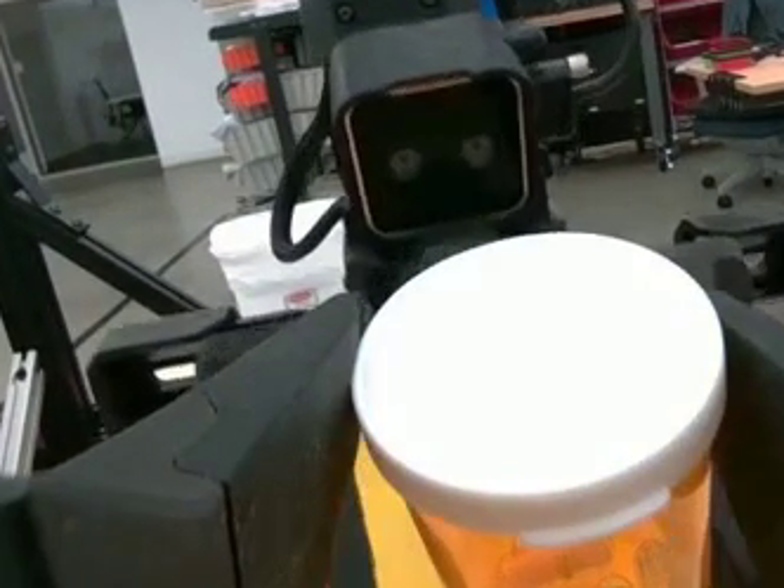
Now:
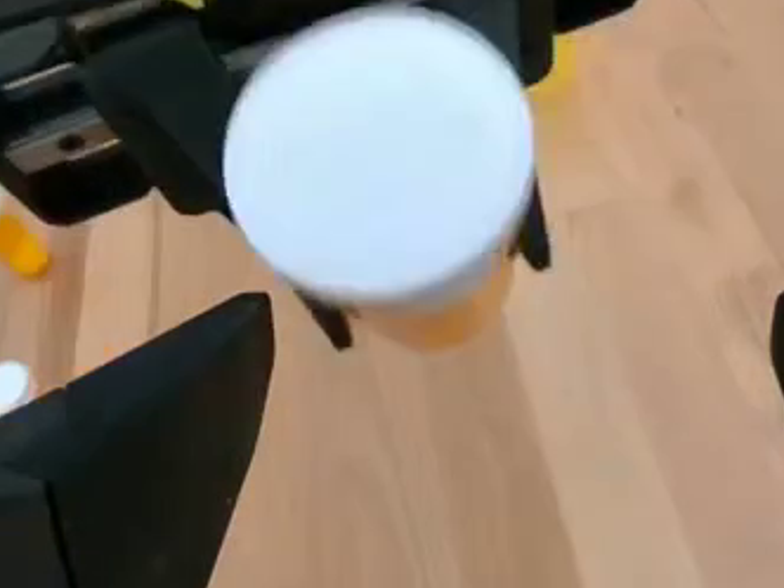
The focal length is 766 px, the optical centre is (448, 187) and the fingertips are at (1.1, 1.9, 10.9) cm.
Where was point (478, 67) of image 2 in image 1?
[652, 266]
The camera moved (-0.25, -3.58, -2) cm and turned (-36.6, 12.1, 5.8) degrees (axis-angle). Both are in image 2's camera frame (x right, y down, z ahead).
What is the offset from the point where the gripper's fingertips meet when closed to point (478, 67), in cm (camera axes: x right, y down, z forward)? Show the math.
In image 1: (652, 266)
Lens distortion: small
Corrected for the turn = (652, 266) rotated by (36.6, -12.1, -5.8) degrees = (479, -279)
Shift in y = -279 - 67 = -346 px
Pixels from centre = -279 - 187 = -466 px
Depth = (focal length · move down - pixels from centre · move ahead) / shift = (766 · (-3.58) - (-466) · (-2)) / (-346) = (-2742.28 - 932) / (-346) = -3674.28 / (-346) = 10.6 cm
Right of the camera = (x - centre x) · depth / focal length = (478 - 448) · 10.6 / 766 = 0.4 cm
Down from the camera = (y - centre y) · depth / focal length = (67 - 187) · 10.6 / 766 = -1.7 cm
From the fingertips = (right, down, depth) - fingertips = (0.4, -1.7, 10.6) - (1.1, 1.9, 10.9) = (-0.7, -3.6, -0.3) cm
Is that point where the fingertips would close? no
